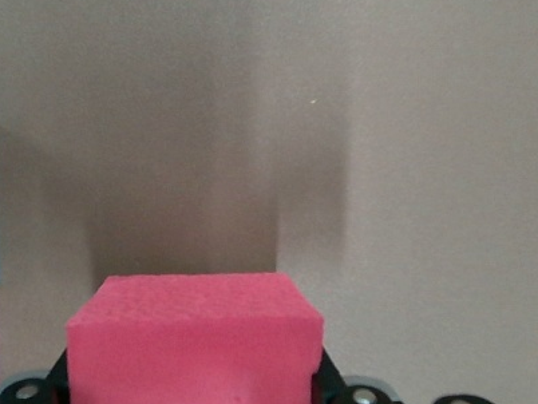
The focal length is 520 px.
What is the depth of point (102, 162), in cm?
18.4
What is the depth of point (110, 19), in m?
0.180
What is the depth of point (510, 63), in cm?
18.6
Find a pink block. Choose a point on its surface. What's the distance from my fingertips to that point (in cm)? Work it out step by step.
Where the fingertips would meet: pixel (199, 363), depth ≈ 16.4 cm
Pink block: pixel (193, 368), depth ≈ 12.1 cm
Ahead = object depth - fingertip depth = 12.1 - 16.4 = -4.3 cm
Right of the fingertips ≈ 0.1 cm
Down from the fingertips ≈ -1.5 cm
Total distance = sqrt(ahead^2 + right^2 + down^2) = sqrt((-4.3)^2 + 0.1^2 + (-1.5)^2) = 4.6 cm
